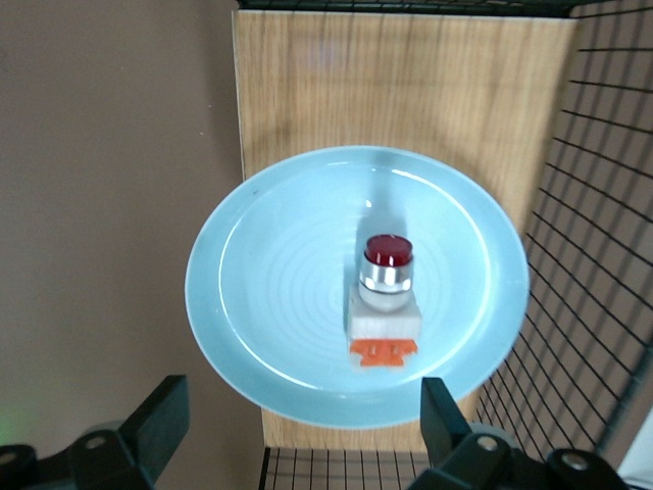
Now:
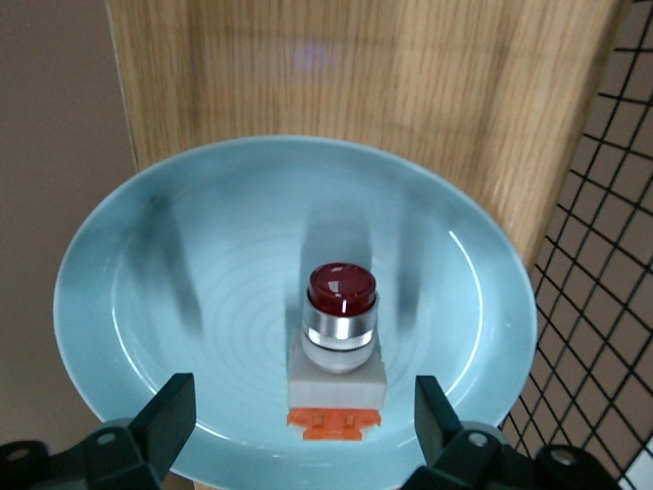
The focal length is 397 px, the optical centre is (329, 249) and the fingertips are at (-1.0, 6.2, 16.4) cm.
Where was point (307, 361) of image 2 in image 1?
[364, 304]
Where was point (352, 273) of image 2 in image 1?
[395, 239]
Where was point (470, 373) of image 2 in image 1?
[481, 320]
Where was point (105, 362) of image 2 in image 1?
[211, 315]
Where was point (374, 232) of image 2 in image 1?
[410, 212]
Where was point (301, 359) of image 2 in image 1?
[359, 303]
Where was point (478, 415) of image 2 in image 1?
[488, 353]
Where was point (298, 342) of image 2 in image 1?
[356, 292]
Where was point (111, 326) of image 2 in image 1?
[217, 288]
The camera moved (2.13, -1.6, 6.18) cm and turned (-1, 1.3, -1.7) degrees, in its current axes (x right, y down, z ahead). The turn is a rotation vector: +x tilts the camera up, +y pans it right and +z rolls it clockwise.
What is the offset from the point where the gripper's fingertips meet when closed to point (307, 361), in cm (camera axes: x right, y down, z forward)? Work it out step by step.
Match in image 1: (364, 304)
Lens distortion: small
With the camera's turn undone = (364, 304) rotated by (1, -1.3, 1.7) degrees = (353, 298)
Parallax in y = 298 − 361 = -63 px
Pixels from centre = 298 − 249 = 49 px
Depth = (focal length × move down − pixels from centre × move ahead) / parallax = (397 × (-1.6) − 49 × 6.18) / (-63) = (-635.2 − 302.82) / (-63) = -938.02 / (-63) = 14.9 cm
Right of the camera = (x − centre x) × depth / focal length = (307 − 329) × 14.9 / 397 = -0.8 cm
Down from the camera = (y − centre y) × depth / focal length = (361 − 249) × 14.9 / 397 = 4.2 cm
Offset = (right, down, depth) − fingertips = (-0.8, 4.2, 14.9) − (-1.0, 6.2, 16.4) = (0.2, -2.0, -1.5) cm
Between the fingers? no
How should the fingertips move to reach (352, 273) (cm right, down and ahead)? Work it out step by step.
Match in image 1: (395, 239)
Lens distortion: small
With the camera's turn undone = (395, 239) rotated by (1, -1.3, 1.7) degrees = (386, 234)
Parallax in y = 234 − 273 = -39 px
Pixels from centre = 234 − 249 = -15 px
Depth = (focal length × move down − pixels from centre × move ahead) / parallax = (397 × (-1.6) − (-15) × 6.18) / (-39) = (-635.2 − (-92.7)) / (-39) = -542.5 / (-39) = 13.9 cm
Right of the camera = (x − centre x) × depth / focal length = (352 − 329) × 13.9 / 397 = 0.8 cm
Down from the camera = (y − centre y) × depth / focal length = (273 − 249) × 13.9 / 397 = 0.8 cm
Offset = (right, down, depth) − fingertips = (0.8, 0.8, 13.9) − (-1.0, 6.2, 16.4) = (1.8, -5.4, -2.5) cm
Between the fingers? no
